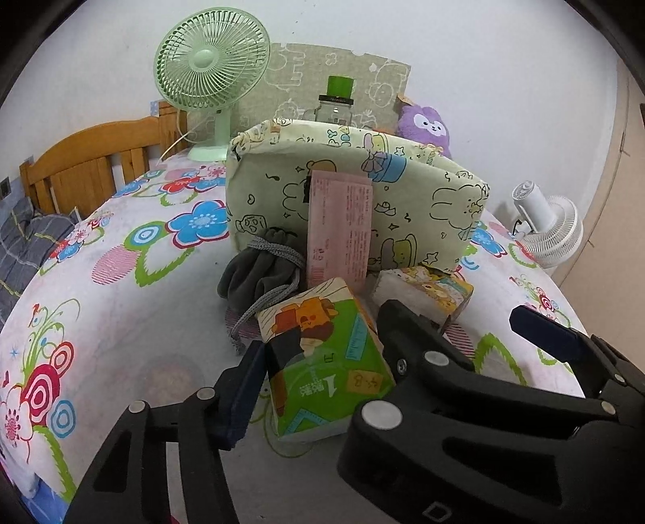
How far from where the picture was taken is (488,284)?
0.224m

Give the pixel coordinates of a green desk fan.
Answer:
(212, 69)

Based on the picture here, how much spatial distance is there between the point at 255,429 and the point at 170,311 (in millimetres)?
102

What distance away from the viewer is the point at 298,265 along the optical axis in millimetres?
156

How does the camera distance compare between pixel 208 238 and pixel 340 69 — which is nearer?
pixel 208 238

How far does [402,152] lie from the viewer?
0.268 meters

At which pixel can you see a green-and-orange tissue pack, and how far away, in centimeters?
[327, 359], 10.2 centimeters

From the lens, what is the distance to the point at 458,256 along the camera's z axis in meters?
0.196

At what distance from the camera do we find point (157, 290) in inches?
6.35

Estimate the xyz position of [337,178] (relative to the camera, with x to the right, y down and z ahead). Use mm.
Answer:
(8, -65, 145)

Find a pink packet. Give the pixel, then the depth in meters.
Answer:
(341, 226), 0.151 meters

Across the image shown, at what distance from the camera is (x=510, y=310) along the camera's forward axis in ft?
0.652

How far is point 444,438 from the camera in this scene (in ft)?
0.130

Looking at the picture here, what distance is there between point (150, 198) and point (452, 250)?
1.243 feet

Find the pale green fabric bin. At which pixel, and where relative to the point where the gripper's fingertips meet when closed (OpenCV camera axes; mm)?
(423, 210), offset (71, -86, 34)

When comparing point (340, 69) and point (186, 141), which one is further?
point (186, 141)

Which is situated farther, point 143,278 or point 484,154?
point 484,154

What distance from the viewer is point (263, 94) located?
475mm

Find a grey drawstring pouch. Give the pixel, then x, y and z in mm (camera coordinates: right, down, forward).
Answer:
[262, 266], at (-38, -9, 147)

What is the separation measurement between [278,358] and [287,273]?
5.8 cm

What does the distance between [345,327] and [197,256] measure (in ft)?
0.510

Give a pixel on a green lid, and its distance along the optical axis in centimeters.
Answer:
[340, 86], 38.0 centimeters

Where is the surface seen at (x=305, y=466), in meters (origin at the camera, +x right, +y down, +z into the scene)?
(-0.010, 0.088, 0.095)
